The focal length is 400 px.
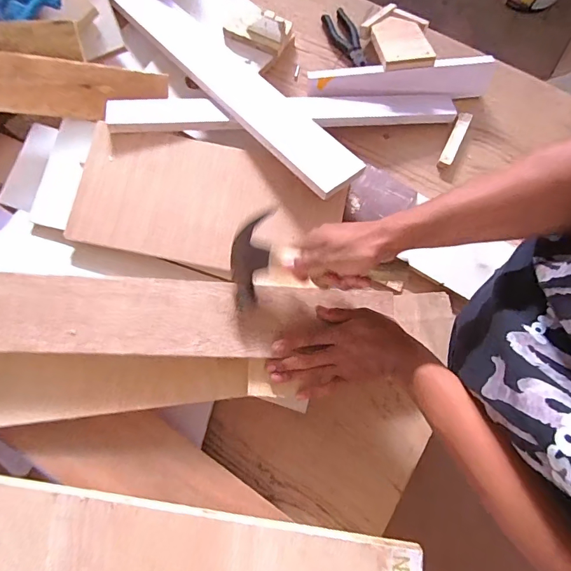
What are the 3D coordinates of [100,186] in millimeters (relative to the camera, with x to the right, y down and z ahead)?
(-278, -149, 600)

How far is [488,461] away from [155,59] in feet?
2.473

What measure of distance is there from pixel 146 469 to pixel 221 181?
420 millimetres

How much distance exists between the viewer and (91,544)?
1.470ft

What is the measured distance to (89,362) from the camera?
20.44 inches

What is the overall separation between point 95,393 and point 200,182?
13.08 inches

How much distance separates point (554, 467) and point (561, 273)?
0.522ft

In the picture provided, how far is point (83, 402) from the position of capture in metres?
0.504

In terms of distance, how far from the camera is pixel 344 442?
60.5cm

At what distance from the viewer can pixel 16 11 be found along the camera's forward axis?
1.973 feet

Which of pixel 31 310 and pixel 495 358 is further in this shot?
pixel 31 310

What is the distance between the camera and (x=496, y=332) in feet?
1.370

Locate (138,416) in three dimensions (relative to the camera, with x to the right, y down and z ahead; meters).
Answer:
(-0.198, 0.176, 0.543)

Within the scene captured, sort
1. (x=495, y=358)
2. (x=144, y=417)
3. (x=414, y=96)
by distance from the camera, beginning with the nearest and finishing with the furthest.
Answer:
1. (x=495, y=358)
2. (x=144, y=417)
3. (x=414, y=96)

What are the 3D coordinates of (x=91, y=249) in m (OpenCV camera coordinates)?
(-0.292, -0.054, 0.604)

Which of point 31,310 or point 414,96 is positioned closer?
point 31,310

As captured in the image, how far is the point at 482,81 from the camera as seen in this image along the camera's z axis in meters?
0.666

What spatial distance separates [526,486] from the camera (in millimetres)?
331

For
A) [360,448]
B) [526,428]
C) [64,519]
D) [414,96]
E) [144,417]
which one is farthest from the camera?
[414,96]

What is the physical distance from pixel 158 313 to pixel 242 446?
0.245 meters

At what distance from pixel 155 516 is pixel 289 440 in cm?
21.8

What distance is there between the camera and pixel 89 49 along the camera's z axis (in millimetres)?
692

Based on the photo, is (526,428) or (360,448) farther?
(360,448)
